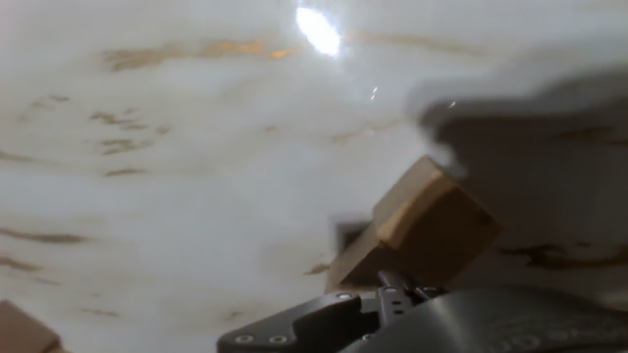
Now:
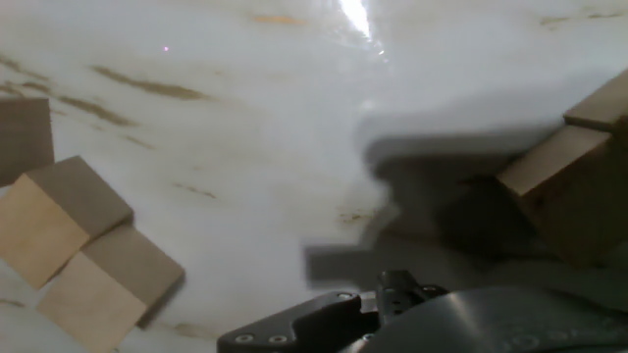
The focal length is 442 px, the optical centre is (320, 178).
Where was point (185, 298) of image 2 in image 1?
out of view
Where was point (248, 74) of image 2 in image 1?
[112, 219]
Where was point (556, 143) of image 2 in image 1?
[360, 240]
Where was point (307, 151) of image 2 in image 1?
[176, 271]
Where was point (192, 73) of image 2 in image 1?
[69, 226]
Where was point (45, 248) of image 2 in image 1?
out of view
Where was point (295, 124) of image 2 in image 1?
[160, 251]
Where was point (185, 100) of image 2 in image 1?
[70, 248]
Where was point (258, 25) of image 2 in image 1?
[110, 181]
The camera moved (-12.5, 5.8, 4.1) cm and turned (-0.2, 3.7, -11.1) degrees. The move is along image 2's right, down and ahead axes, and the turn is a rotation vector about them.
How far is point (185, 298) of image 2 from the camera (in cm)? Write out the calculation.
In image 1: out of view, so can't triangulate
Depth ≈ 29.5 cm
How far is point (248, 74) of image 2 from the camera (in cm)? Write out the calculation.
In image 1: (112, 219)
Lens distortion: small
With the camera's turn undone = (112, 219) rotated by (0.2, -3.7, 11.1) degrees = (72, 174)
Parallax in x = 72 − 248 = -176 px
Pixels from centre = 72 − 320 = -248 px
Depth = (focal length × move right − pixels from centre × move ahead) / parallax = (442 × (-12.5) − (-248) × 4.1) / (-176) = (-5525 − (-1016.8)) / (-176) = -4508.2 / (-176) = 25.6 cm
